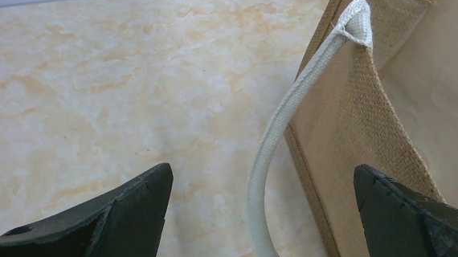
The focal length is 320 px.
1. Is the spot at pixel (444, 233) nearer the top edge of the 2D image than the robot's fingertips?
Nope.
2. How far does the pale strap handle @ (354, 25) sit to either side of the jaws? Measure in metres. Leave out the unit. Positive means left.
-0.049
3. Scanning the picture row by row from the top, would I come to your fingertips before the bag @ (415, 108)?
Nope.
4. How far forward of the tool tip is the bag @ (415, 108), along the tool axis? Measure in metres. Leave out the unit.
0.185
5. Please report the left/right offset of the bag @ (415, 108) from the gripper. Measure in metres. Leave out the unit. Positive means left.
-0.182
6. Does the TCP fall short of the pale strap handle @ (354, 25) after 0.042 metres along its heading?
Yep.
